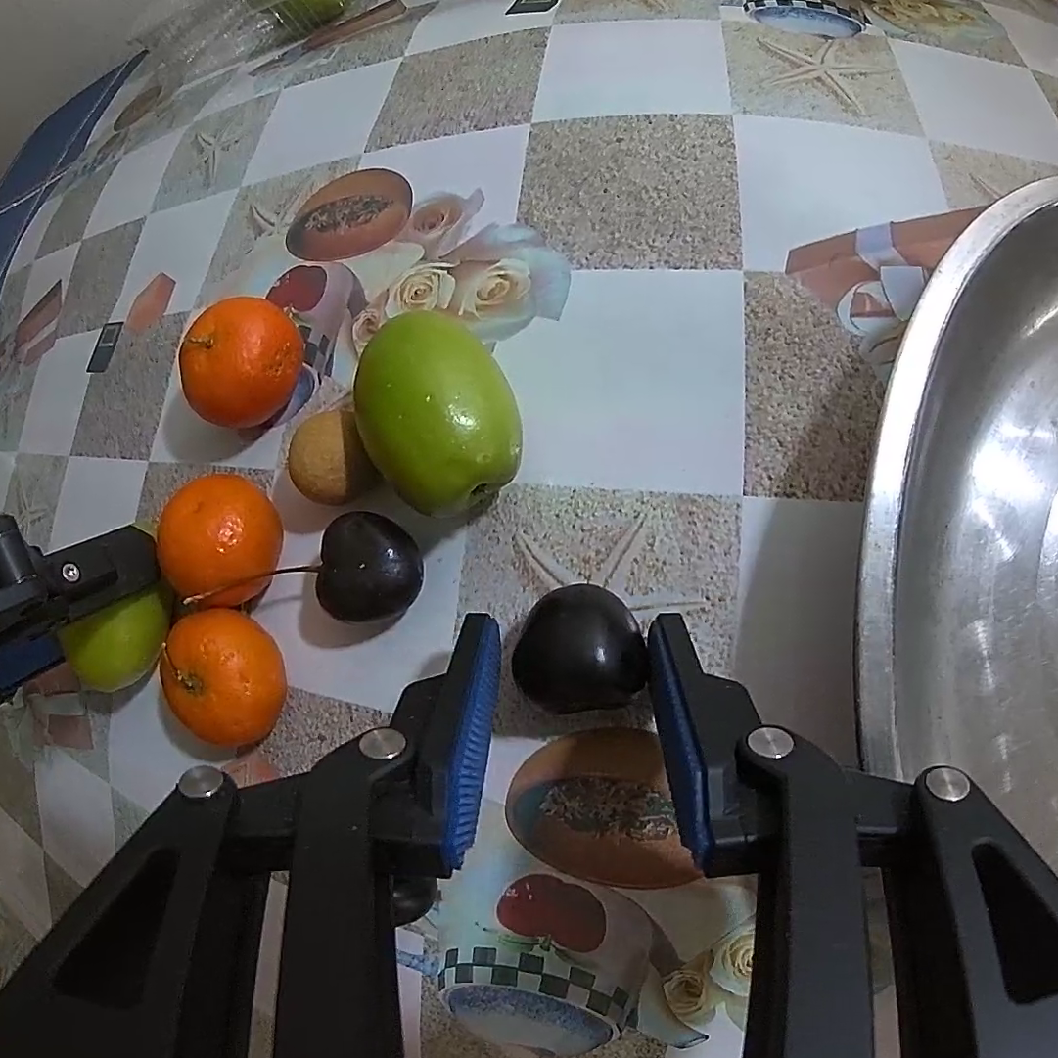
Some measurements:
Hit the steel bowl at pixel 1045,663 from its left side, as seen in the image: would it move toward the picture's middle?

No.

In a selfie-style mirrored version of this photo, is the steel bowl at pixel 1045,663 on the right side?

No.

